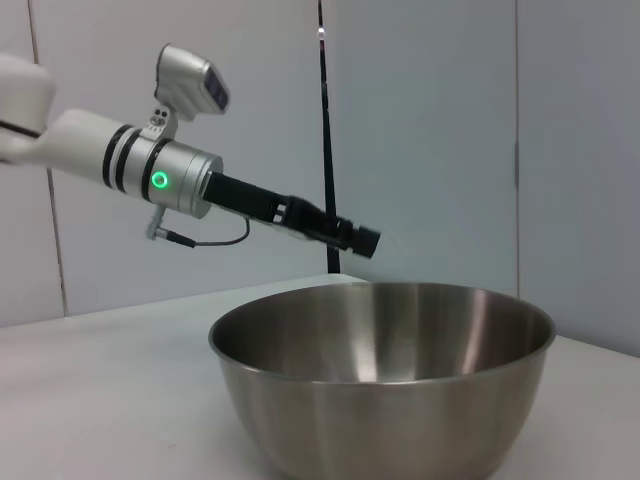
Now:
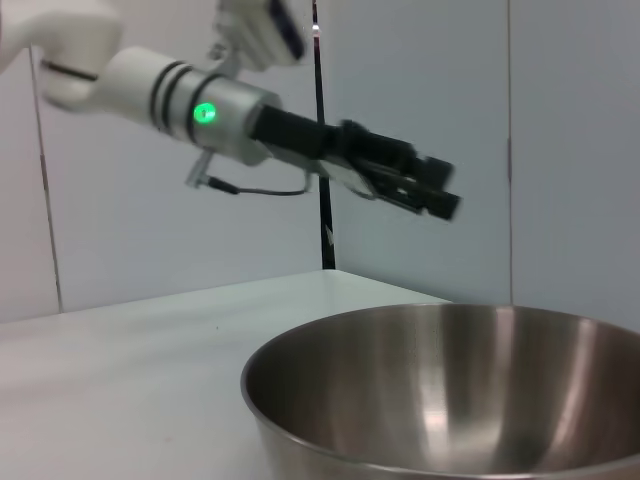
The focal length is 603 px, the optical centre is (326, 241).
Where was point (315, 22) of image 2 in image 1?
[321, 25]
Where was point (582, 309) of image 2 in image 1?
[590, 316]
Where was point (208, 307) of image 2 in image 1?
[213, 312]
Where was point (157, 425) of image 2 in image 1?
[160, 431]
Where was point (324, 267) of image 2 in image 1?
[329, 272]
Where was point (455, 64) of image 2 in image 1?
[462, 69]
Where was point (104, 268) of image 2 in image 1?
[109, 272]
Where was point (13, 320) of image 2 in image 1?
[18, 324]
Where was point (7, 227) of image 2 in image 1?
[12, 231]
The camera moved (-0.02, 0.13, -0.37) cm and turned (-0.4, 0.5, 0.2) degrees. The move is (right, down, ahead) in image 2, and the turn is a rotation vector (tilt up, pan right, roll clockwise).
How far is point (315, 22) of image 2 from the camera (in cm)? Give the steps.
Match in image 1: (321, 25)
Lens distortion: small
With the camera's turn undone = (321, 25) rotated by (0.4, -0.5, -0.2) degrees = (315, 20)
Disparity in y = 20 − 22 = -2 px, too small to triangulate
Depth by eye ≈ 96.6 cm
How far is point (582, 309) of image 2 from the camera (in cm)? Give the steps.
Match in image 1: (590, 316)
Lens distortion: small
With the camera's turn undone = (590, 316) rotated by (0.4, -0.5, -0.2) degrees = (584, 311)
Disparity in x = 584 − 582 = 2 px, too small to triangulate
Depth by eye ≈ 61.3 cm
